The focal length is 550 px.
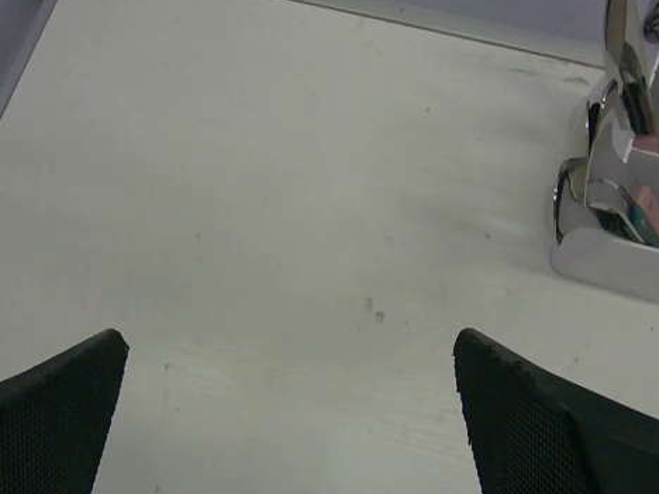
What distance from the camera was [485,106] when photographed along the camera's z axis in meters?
0.434

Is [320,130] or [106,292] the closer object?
[106,292]

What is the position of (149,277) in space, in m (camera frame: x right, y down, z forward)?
(-0.123, 0.021, 0.370)

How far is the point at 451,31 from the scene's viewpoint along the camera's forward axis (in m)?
0.466

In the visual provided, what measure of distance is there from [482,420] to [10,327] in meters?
0.336

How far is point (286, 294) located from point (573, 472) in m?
0.299

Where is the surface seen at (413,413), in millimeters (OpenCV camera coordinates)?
(54, 106, 348)

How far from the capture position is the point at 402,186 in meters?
0.405

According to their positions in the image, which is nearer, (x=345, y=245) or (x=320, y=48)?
(x=345, y=245)

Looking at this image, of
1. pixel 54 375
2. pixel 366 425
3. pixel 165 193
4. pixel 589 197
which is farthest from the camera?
pixel 165 193

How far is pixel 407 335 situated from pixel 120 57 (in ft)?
1.006

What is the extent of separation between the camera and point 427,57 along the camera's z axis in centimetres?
44.7

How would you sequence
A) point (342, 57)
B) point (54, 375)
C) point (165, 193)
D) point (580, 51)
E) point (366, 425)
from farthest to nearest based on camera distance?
1. point (580, 51)
2. point (342, 57)
3. point (165, 193)
4. point (366, 425)
5. point (54, 375)

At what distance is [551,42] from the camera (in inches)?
18.63

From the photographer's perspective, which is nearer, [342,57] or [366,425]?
[366,425]

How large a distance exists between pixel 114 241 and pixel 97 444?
0.269m

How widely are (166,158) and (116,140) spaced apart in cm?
4.1

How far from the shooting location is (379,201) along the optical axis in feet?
1.310

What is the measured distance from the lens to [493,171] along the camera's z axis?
1.357 feet

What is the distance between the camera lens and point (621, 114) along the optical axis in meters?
0.306

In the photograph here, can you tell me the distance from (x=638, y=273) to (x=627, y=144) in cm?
8.7

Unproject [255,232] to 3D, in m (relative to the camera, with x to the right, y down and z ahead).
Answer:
(-0.052, -0.010, 0.386)

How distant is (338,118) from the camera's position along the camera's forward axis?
422 millimetres
